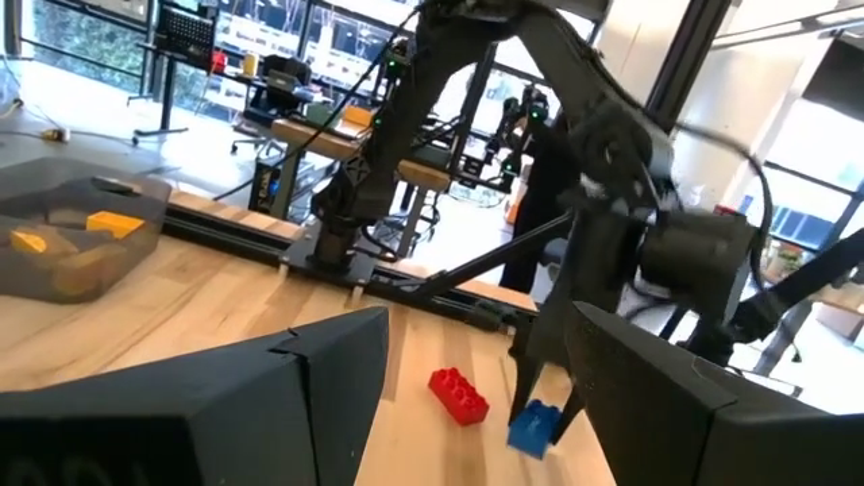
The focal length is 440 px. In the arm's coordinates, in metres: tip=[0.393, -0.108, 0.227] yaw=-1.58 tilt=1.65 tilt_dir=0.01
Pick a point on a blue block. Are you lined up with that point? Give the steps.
Blue block: pixel (532, 427)
Going straight down, the gripper lands: below the picture
Offset right in the picture ≈ 0.135 m
Offset up in the picture ≈ 0.220 m
Picture right, in the arm's axes = (cos(yaw), sin(yaw)) = (cos(-1.58), sin(-1.58)) = (-0.009, -1.000)
Picture up, in the arm's axes = (-sin(yaw), cos(yaw)) = (1.000, -0.009)
Move = offset right · picture right + offset up · picture up = 0.135 · (-0.009, -1.000) + 0.220 · (1.000, -0.009) = (0.219, -0.137) m
Target = tip + move = (0.393, -0.108) + (0.219, -0.137) = (0.612, -0.245) m
Length of the move = √(0.219² + (-0.137)²) = 0.258 m
Lined up (within 0.02 m)? 0.258 ≥ 0.02, so no
